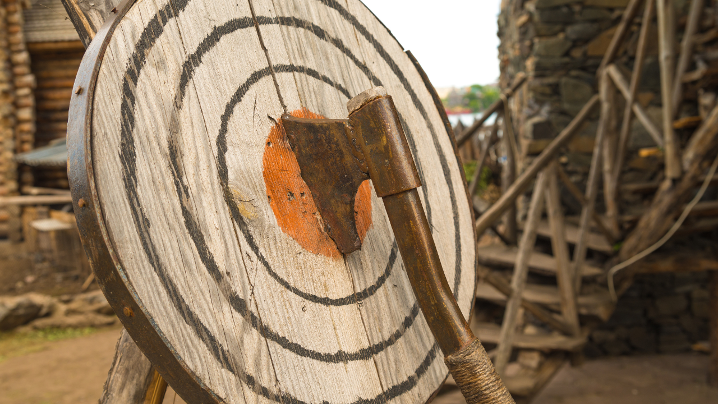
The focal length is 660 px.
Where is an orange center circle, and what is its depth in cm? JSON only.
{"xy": [300, 197], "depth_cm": 66.6}
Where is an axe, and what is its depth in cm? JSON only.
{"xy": [405, 214], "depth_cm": 62.2}
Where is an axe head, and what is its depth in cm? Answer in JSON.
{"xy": [328, 173], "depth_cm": 65.4}
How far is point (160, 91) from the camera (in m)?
0.601
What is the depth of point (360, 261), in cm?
68.4
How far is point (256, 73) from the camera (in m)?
0.661
